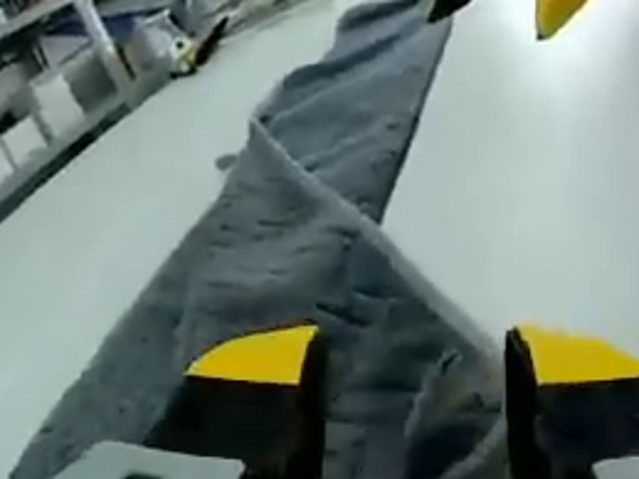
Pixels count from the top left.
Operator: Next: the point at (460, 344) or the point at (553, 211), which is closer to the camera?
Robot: The point at (460, 344) is in front.
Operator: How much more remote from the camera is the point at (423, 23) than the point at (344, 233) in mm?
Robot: That's about 244 mm.
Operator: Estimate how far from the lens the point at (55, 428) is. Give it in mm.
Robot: Maybe 251 mm.
